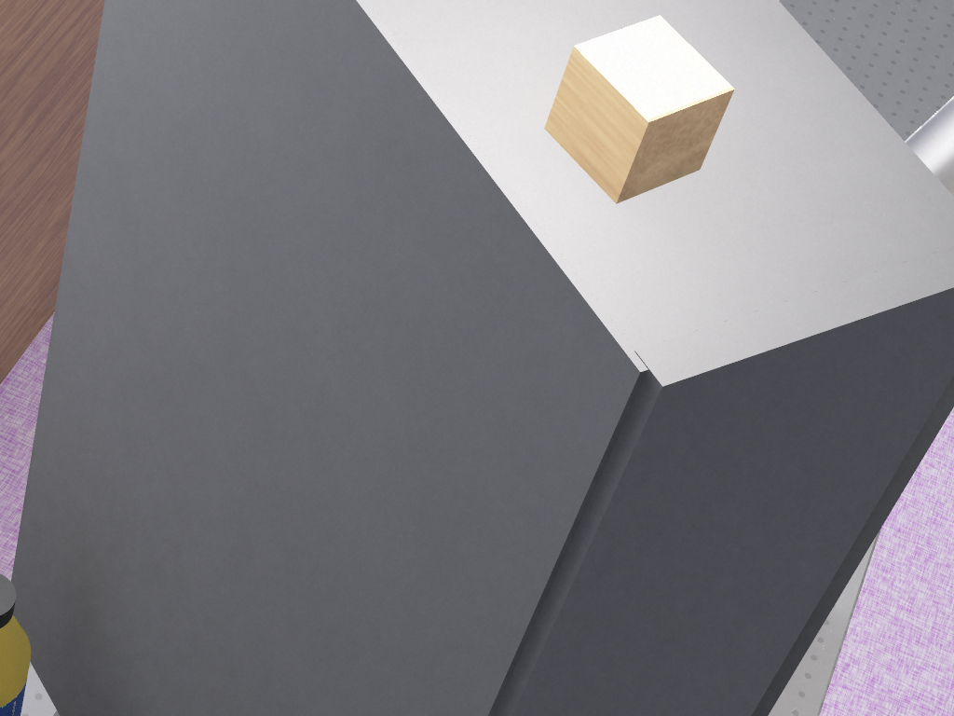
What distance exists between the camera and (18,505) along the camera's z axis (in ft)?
7.91

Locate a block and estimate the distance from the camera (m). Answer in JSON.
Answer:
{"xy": [637, 108], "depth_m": 0.835}

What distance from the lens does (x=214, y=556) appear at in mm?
1159

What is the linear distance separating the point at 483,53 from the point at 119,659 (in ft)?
1.75

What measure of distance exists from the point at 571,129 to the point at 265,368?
245mm

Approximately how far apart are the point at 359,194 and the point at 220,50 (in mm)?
114

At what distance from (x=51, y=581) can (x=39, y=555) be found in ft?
0.06

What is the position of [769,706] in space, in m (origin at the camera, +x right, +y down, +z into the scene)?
(0.138, 0.165, 1.120)

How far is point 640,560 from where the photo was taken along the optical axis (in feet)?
2.98

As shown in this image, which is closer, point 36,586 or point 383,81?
point 383,81

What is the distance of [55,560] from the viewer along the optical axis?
1.35 meters

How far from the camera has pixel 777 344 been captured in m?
0.83

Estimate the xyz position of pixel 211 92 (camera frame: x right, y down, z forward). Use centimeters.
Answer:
(-11.6, -11.5, 102.8)

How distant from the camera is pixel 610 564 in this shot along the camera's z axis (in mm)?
897

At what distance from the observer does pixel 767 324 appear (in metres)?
0.84

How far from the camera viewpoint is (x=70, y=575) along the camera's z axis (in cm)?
133.9

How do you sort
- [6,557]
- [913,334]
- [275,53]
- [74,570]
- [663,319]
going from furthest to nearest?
[6,557]
[74,570]
[275,53]
[913,334]
[663,319]

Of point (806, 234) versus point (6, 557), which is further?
point (6, 557)
